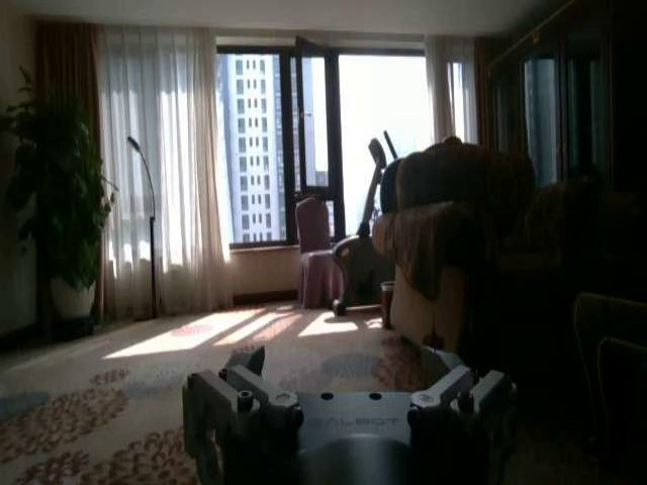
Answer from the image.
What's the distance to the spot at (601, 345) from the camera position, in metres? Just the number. 0.95
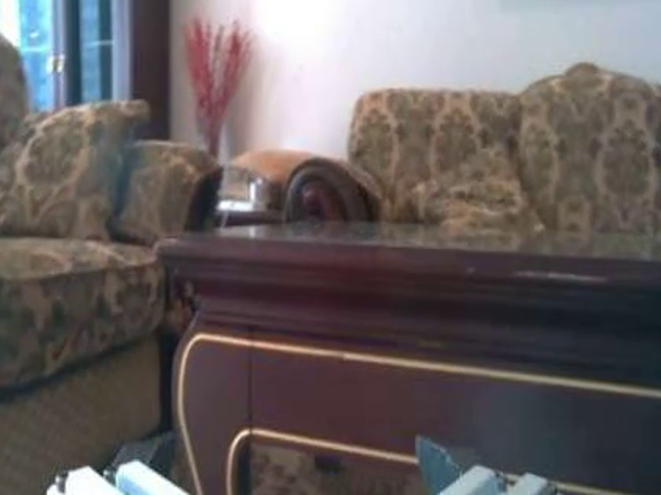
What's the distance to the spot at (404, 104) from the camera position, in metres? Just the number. 2.35
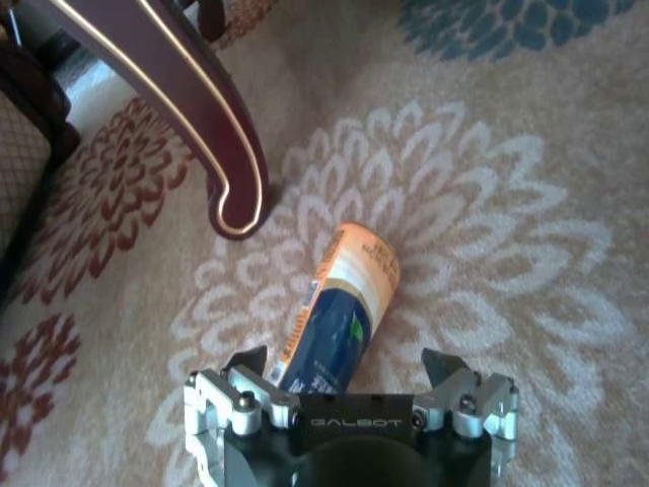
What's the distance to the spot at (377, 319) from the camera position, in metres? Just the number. 0.26
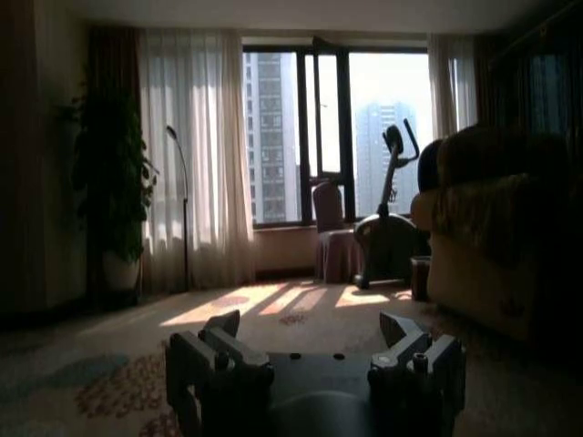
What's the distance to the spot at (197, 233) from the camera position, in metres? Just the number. 3.42
